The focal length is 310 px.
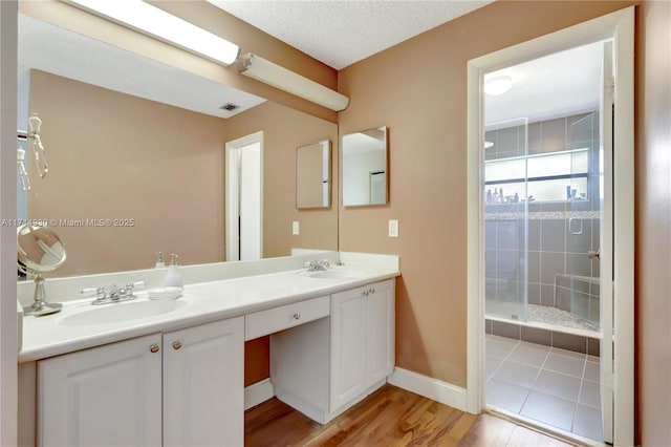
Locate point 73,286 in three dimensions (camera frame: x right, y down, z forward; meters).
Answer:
(-1.11, 0.27, 1.33)

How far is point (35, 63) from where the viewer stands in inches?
49.2

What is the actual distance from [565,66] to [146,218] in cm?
308

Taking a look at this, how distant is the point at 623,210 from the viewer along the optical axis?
1413mm

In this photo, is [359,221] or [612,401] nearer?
[612,401]

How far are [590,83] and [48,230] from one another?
3.87 metres

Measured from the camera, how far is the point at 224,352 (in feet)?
4.10

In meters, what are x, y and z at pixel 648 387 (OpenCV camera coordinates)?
(1.22, 0.64, 1.23)

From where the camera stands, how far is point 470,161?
187cm

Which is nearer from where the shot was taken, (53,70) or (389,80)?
(53,70)

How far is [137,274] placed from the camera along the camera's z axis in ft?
4.94

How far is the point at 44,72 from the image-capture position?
127 centimetres

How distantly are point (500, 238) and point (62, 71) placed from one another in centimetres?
386

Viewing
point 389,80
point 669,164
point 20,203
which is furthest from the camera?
point 389,80

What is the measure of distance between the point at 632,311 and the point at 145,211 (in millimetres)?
2303

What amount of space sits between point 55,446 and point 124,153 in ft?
3.73

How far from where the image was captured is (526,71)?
8.18 feet

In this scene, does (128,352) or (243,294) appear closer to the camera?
(128,352)

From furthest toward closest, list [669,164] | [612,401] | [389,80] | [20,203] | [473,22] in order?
1. [389,80]
2. [473,22]
3. [612,401]
4. [20,203]
5. [669,164]

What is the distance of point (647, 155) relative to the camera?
1.26 m

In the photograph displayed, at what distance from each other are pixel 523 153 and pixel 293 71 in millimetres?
2808

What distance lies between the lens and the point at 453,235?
1.95m

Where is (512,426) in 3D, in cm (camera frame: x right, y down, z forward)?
(98, 112, 173)
